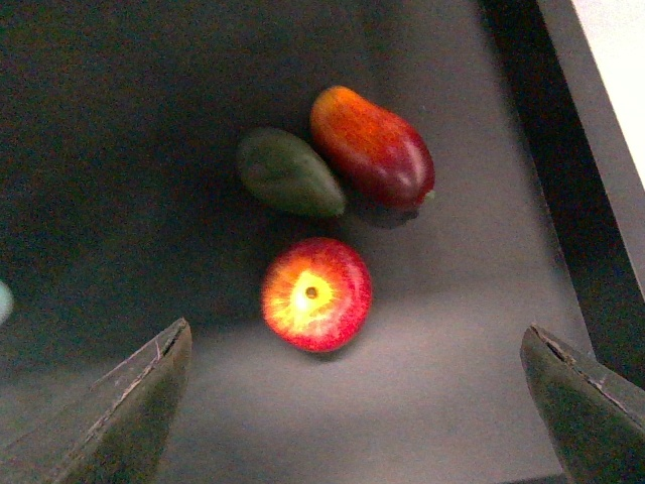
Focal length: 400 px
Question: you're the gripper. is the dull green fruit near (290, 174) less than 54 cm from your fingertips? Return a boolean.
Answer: true

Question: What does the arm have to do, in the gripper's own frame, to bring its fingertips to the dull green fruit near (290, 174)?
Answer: 3.3 cm left / 3.5 cm down / 21.2 cm forward

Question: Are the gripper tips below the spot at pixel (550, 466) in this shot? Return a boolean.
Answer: false

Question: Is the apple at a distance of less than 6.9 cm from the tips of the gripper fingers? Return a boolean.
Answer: false

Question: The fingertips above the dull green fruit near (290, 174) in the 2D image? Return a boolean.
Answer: false

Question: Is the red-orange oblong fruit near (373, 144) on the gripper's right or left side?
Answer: right

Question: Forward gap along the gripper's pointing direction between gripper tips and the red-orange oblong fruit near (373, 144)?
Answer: about 22.1 cm

